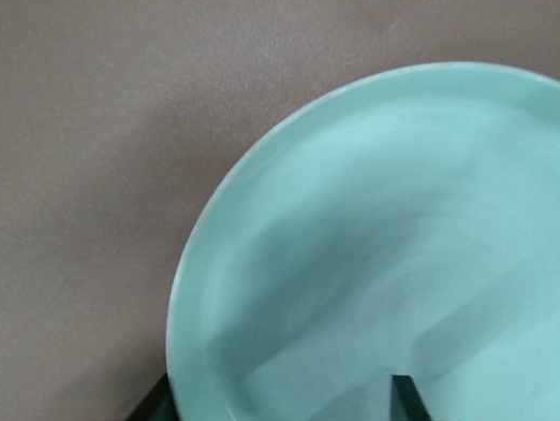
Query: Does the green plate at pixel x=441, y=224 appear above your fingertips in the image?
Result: yes
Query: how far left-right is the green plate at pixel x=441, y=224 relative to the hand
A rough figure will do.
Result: 6 centimeters right
